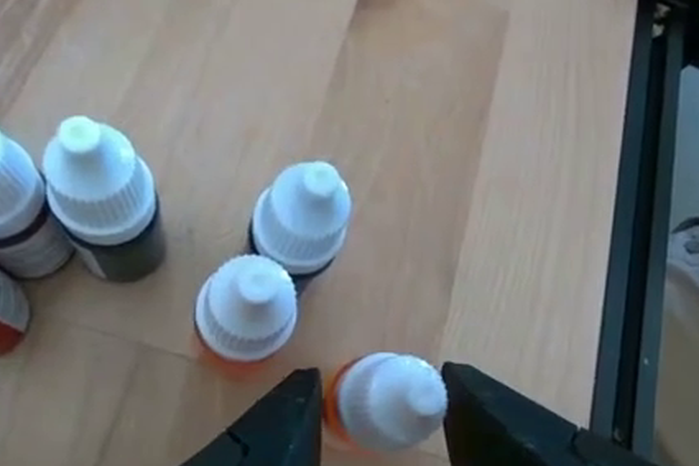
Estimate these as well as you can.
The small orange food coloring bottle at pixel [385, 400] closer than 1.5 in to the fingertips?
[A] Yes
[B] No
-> [A] Yes
